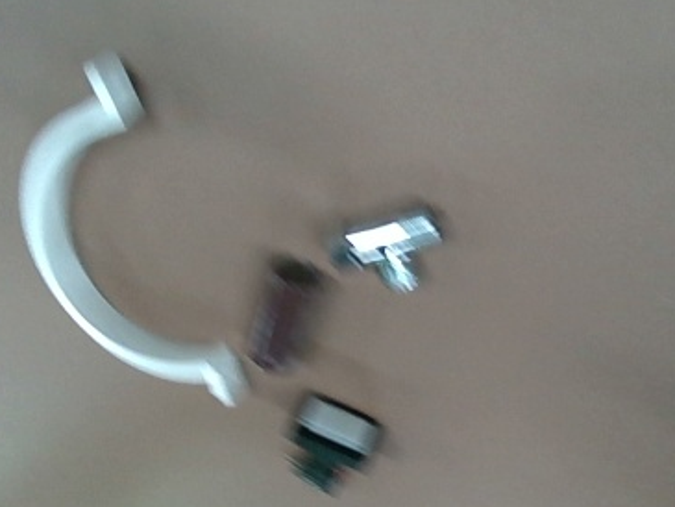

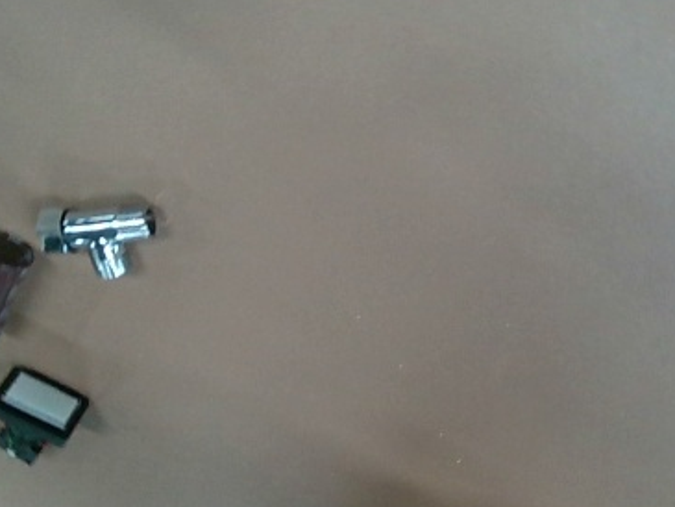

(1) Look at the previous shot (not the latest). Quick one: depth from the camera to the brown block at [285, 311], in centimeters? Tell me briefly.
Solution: Somewhere near 39.5 cm.
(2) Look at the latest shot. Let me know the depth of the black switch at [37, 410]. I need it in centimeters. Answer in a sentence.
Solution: The depth is 43.5 cm.
